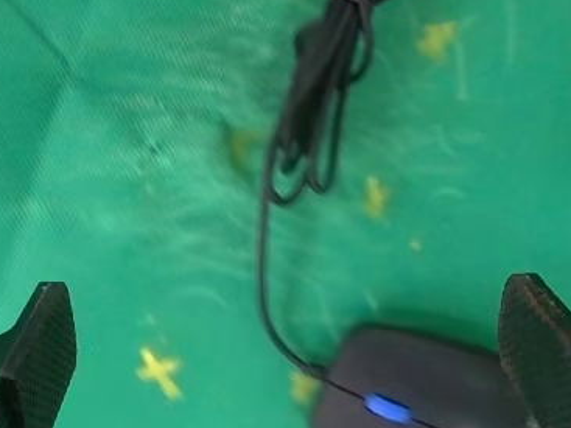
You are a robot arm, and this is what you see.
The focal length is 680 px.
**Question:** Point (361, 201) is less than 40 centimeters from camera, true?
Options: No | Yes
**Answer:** Yes

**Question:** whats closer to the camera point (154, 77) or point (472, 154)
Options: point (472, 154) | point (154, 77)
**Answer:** point (154, 77)

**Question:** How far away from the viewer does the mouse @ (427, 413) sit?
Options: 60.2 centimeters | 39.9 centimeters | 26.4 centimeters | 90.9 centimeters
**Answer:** 26.4 centimeters

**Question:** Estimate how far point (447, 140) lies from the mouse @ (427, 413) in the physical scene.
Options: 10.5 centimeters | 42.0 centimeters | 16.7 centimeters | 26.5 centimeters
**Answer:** 10.5 centimeters

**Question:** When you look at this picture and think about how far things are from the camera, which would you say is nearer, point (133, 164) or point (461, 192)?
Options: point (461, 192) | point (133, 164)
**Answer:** point (133, 164)

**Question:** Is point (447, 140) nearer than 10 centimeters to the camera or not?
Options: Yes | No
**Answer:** No

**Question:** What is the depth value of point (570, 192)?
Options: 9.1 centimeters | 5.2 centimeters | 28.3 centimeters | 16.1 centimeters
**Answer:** 28.3 centimeters

